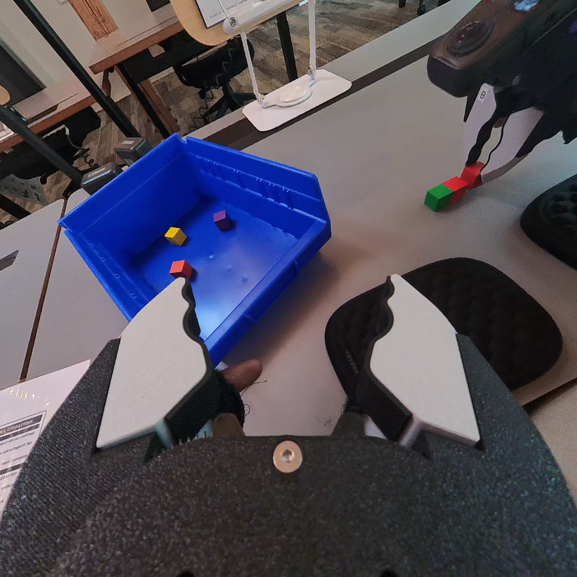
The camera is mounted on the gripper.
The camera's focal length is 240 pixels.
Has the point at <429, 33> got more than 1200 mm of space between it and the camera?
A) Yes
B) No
B
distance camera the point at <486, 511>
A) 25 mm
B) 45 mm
B
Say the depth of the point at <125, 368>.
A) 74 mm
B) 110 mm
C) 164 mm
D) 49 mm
A
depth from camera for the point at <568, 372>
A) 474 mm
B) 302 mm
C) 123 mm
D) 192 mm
D
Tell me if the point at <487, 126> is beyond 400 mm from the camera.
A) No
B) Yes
A
